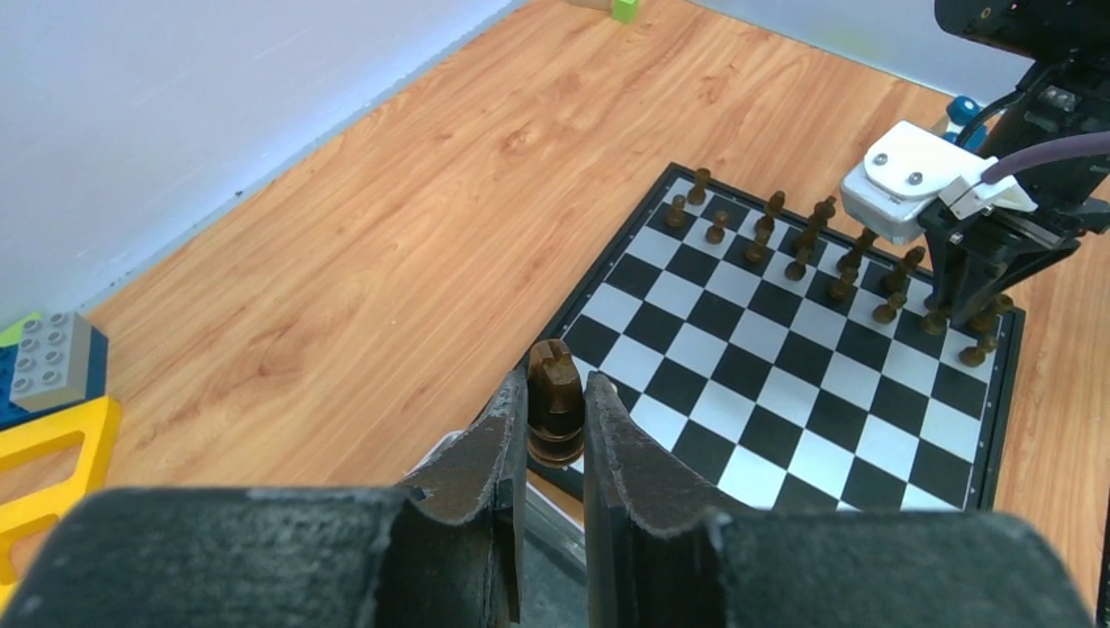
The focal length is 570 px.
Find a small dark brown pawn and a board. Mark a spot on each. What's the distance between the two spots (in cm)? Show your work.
Small dark brown pawn: pixel (973, 356), depth ≈ 41.4 cm
Board: pixel (822, 408), depth ≈ 39.4 cm
Gap in the image plane ≈ 12.7 cm
Depth gap = 41.4 − 39.4 = 2.0 cm
Total distance = √(gap in the image plane² + depth gap²) = √(12.7² + 2.0²) = 12.9 cm
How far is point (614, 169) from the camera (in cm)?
55.4
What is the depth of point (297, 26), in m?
0.504
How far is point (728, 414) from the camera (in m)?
0.390
